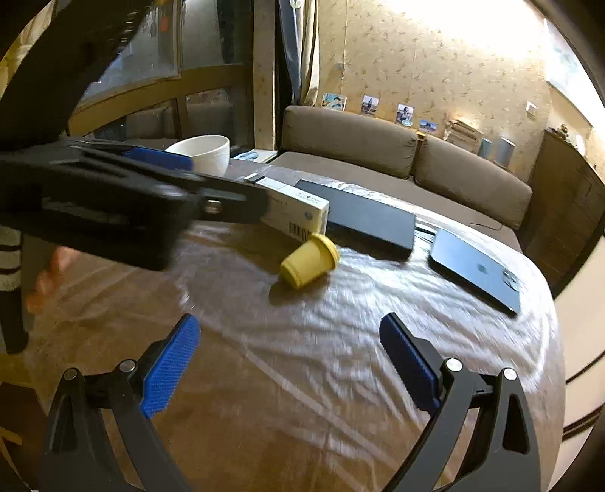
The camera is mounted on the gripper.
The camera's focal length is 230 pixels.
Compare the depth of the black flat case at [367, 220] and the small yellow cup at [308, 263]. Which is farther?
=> My answer is the black flat case.
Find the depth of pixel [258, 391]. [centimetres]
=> About 14 centimetres from the camera.
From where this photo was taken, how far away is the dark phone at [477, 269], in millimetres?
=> That's 210 millimetres.
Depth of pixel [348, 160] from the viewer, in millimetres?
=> It's about 1479 millimetres away.
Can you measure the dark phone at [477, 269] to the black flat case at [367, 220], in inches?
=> It's about 6 inches.
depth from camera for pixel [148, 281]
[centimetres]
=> Close to 20 centimetres.
